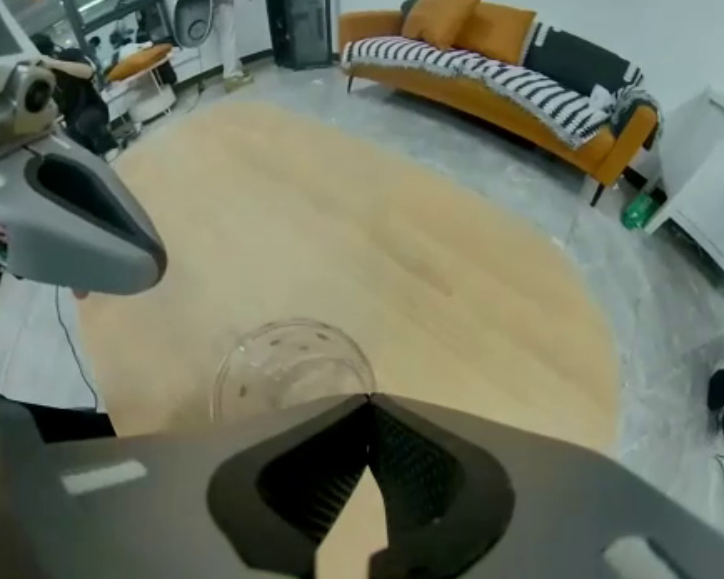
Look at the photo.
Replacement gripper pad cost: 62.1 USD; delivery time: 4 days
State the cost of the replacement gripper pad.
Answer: The replacement gripper pad costs 62.1 USD.
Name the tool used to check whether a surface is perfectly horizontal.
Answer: A spirit level
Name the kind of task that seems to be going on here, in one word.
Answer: Manipulation
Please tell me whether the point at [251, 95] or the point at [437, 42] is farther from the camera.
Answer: the point at [251, 95]
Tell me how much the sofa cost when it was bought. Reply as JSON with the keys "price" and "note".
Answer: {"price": null, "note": "The photo can't show what the sofa cost."}
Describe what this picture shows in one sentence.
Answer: A robot gripper is over a light wooden table with a clear round container on it, with another grey robotic part at the left and an orange sofa with a striped throw in the background.
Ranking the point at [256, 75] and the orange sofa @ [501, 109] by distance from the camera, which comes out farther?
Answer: the point at [256, 75]
